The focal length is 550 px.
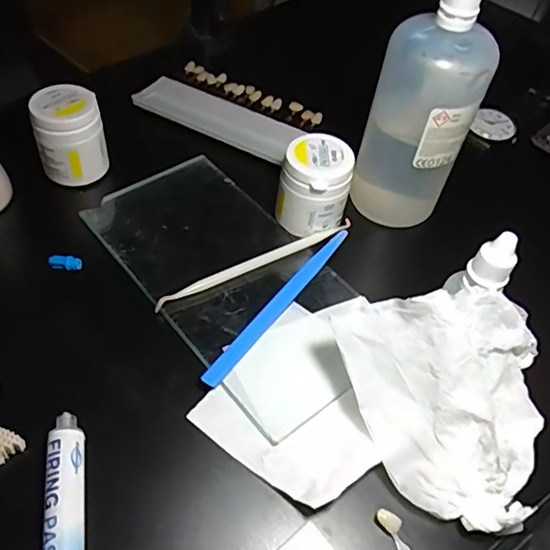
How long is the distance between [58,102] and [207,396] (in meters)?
0.209

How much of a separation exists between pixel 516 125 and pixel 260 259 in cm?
22.4

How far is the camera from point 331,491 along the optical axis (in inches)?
9.67

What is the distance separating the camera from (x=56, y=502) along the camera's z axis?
227mm

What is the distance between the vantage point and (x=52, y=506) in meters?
0.225

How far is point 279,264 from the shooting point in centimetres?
34.1

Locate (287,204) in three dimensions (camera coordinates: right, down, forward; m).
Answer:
(0.007, -0.045, 0.347)

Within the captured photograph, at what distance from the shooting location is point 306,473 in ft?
0.840

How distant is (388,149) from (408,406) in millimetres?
159

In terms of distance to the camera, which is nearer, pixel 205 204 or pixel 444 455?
pixel 444 455

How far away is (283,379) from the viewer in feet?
0.960

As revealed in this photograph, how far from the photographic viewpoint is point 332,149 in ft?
1.099

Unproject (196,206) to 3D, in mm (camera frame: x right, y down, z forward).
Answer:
(-53, -46, 367)

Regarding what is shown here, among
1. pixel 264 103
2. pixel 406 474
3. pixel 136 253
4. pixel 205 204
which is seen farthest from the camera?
pixel 264 103

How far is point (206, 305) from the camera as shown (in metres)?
0.316

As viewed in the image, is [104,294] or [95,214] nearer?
[95,214]

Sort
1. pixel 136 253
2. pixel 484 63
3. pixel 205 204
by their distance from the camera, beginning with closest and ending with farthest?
1. pixel 484 63
2. pixel 136 253
3. pixel 205 204

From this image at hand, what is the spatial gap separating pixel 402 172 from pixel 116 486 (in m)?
0.309

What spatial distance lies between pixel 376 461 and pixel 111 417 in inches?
9.24

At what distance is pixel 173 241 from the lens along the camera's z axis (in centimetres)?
34.7

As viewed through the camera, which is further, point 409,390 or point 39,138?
point 39,138

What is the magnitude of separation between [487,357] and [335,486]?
0.100 m

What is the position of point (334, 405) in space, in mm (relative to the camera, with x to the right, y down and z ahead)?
(30, 68, 284)
